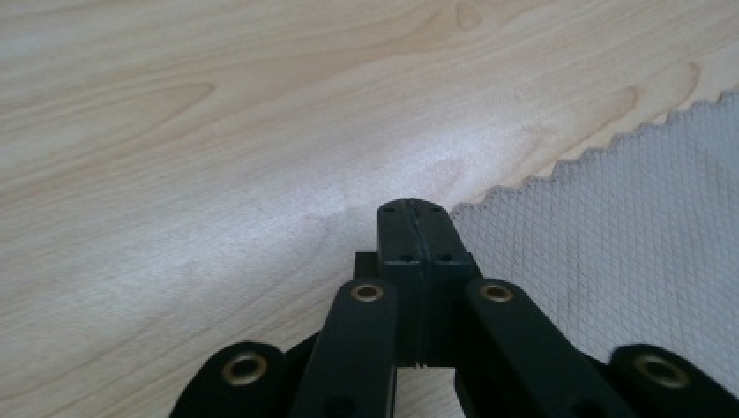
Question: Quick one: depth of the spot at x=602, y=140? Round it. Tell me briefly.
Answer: Roughly 14 centimeters from the viewpoint.

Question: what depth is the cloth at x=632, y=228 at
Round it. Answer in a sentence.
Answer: It's roughly 13 centimeters from the lens.

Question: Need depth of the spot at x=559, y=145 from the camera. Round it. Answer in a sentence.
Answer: That's 14 centimeters.

